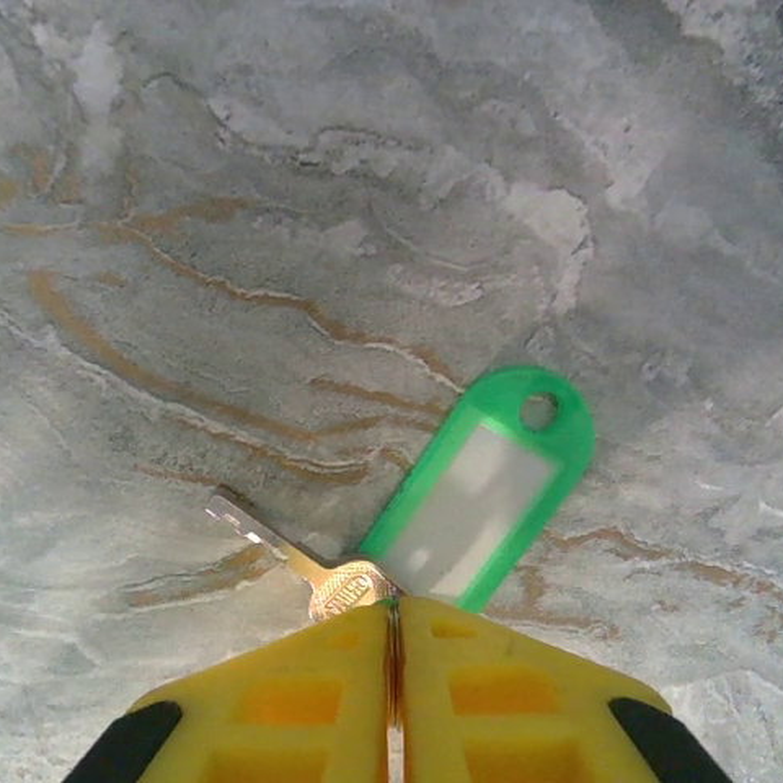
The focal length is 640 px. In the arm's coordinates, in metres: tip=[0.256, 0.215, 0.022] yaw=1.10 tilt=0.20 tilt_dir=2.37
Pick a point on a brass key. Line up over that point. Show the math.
Brass key: pixel (345, 586)
Where the gripper would land: (392, 601)
Error right in the picture ≈ -0.007 m
Error up in the picture ≈ 0.003 m
Picture right, in the arm's axes = (cos(yaw), sin(yaw)) = (cos(1.10), sin(1.10)) = (0.454, 0.891)
Picture up, in the arm's axes = (-sin(yaw), cos(yaw)) = (-0.891, 0.454)
Move = error right × picture right + error up × picture up = -0.007 × (0.454, 0.891) + 0.003 × (-0.891, 0.454) = (-0.006, -0.005) m
Target = tip + move = (0.256, 0.215) + (-0.006, -0.005) = (0.250, 0.210) m
Length of the move = √((-0.006)² + (-0.005)²) = 0.008 m
Lined up before the move (within 0.02 m)? 0.008 < 0.02, so yes
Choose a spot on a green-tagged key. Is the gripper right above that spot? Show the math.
Green-tagged key: pixel (511, 449)
Where the gripper would land: (392, 601)
Error right in the picture ≈ 0.019 m
Error up in the picture ≈ 0.025 m
Picture right, in the arm's axes = (cos(yaw), sin(yaw)) = (cos(1.10), sin(1.10)) = (0.454, 0.891)
Picture up, in the arm's axes = (-sin(yaw), cos(yaw)) = (-0.891, 0.454)
Move = error right × picture right + error up × picture up = 0.019 × (0.454, 0.891) + 0.025 × (-0.891, 0.454) = (-0.014, 0.028) m
Target = tip + move = (0.256, 0.215) + (-0.014, 0.028) = (0.242, 0.243) m
Length of the move = √((-0.014)² + 0.028²) = 0.031 m
Lined up (within 0.02 m)? 0.031 ≥ 0.02, so no
